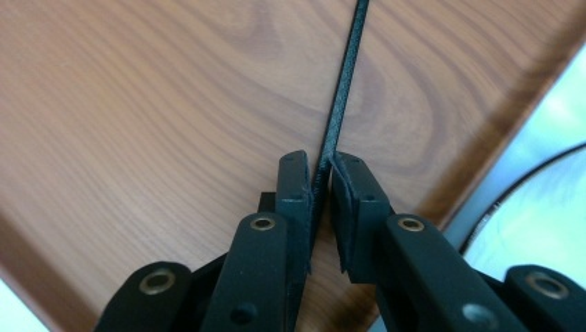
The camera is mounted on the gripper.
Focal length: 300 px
<question>Estimate depth: pixel (510,60). (in mm) A rough figure will do.</question>
<answer>127 millimeters.</answer>
<question>Is pixel (415,168) out past 48 millimeters from the camera? Answer yes or no.</question>
<answer>Yes.</answer>
<question>What distance separates the stick seen at (342,89) from the camera (mm)? A rough figure will do.</question>
<answer>121 millimeters.</answer>
<question>If I'm looking through this camera, how far away is the tray floor seen at (173,89) (mm)? A rough figure will do.</question>
<answer>119 millimeters.</answer>
<question>Which is closest to the camera between pixel (315,217) and pixel (463,157)?</question>
<answer>Pixel (315,217).</answer>
